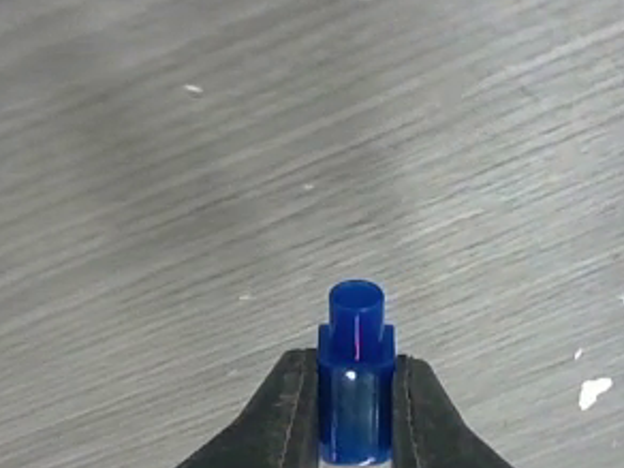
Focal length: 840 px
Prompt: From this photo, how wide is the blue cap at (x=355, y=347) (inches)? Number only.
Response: 0.5

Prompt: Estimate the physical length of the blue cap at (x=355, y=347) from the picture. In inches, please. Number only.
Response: 1.2

